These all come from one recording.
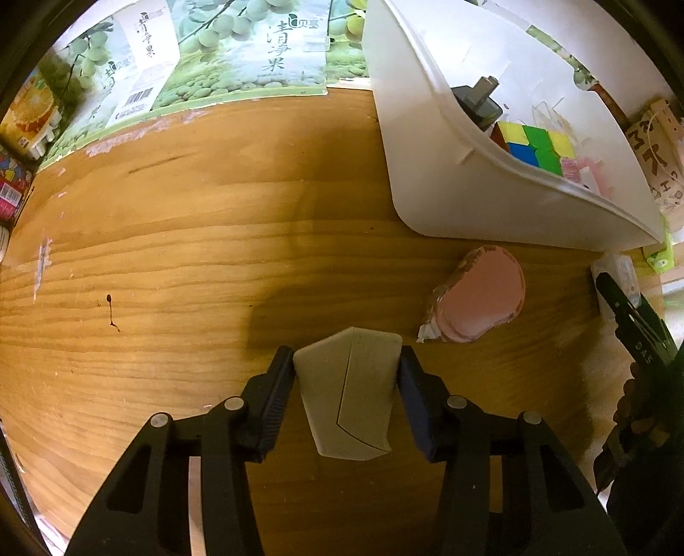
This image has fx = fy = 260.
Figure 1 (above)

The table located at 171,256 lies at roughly thirteen centimetres from the camera.
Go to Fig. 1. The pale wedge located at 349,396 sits ten centimetres from the camera.
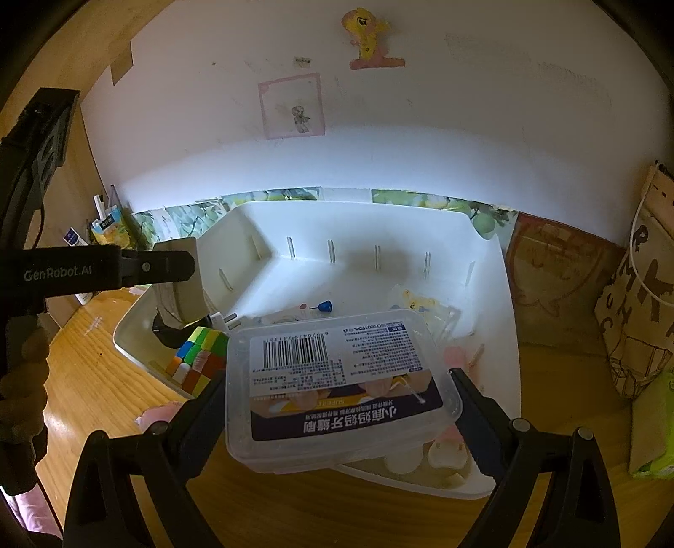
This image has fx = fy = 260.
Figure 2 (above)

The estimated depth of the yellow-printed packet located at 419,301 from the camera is twenty-four centimetres.
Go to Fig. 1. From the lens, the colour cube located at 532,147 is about ten centimetres away.
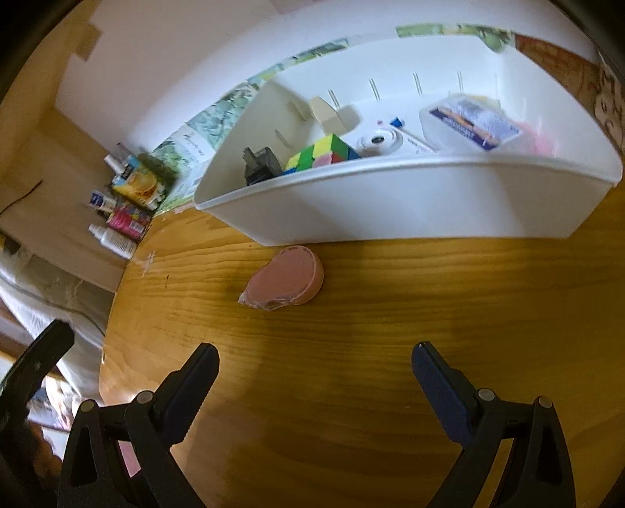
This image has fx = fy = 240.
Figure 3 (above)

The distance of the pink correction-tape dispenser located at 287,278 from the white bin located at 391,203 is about ten centimetres.
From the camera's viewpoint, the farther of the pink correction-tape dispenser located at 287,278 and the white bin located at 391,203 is the pink correction-tape dispenser.
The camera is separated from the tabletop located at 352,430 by fourteen centimetres.
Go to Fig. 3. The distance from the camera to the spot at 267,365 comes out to nineteen centimetres.
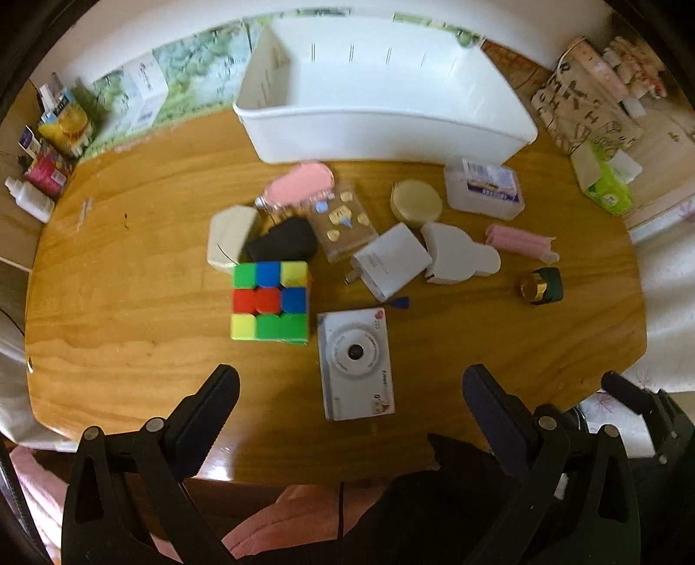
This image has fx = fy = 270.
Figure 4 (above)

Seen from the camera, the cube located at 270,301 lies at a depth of twenty-three centimetres.
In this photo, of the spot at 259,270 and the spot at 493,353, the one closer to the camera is the spot at 259,270.
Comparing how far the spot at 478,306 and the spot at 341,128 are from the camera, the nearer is the spot at 341,128.
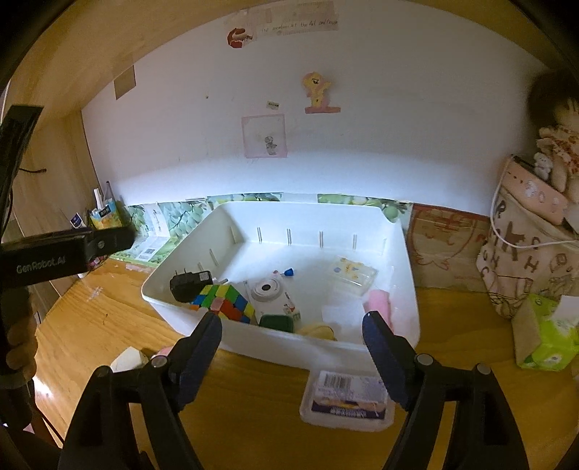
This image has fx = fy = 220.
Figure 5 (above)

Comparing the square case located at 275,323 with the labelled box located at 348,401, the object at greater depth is the square case.
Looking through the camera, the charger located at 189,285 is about twenty-seven centimetres away.
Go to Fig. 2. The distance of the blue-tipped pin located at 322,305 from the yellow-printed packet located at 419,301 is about ten centimetres.
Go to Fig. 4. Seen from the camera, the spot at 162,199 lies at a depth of twenty-nine centimetres.
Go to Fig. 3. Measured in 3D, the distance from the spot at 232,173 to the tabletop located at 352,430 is twenty-four centimetres.
